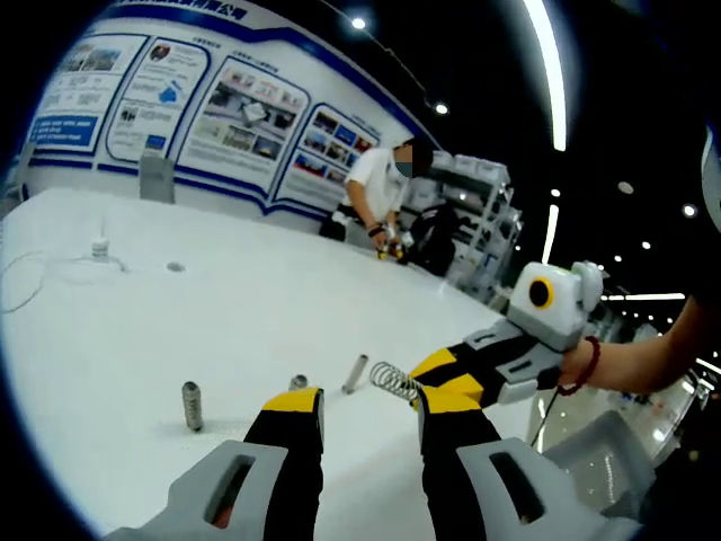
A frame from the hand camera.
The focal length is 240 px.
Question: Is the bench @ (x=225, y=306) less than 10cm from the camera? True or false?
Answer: false

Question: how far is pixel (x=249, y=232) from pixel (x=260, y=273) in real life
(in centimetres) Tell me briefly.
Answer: A string stretched from pixel (x=260, y=273) to pixel (x=249, y=232) would measure 36.0cm.

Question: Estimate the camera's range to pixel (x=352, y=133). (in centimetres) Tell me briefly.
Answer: The range from the camera to pixel (x=352, y=133) is 226.5cm.

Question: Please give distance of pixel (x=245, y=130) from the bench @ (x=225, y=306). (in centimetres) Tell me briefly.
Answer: The vector from pixel (x=245, y=130) to the bench @ (x=225, y=306) has a length of 195.9cm.

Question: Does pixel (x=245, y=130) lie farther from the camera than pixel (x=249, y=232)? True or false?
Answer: true

